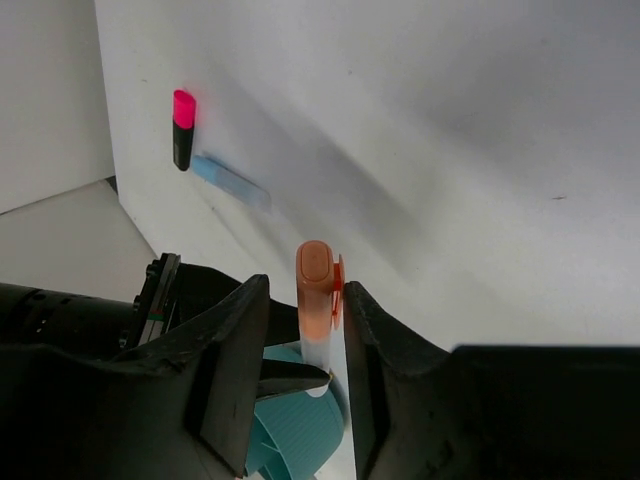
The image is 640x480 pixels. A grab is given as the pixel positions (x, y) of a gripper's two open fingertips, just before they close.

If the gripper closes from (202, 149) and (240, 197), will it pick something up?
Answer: No

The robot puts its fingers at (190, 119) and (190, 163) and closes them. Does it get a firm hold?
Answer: No

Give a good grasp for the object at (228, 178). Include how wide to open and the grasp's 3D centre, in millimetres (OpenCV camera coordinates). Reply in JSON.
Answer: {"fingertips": [[226, 198], [228, 151]], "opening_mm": 61, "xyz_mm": [-99, -72, 419]}

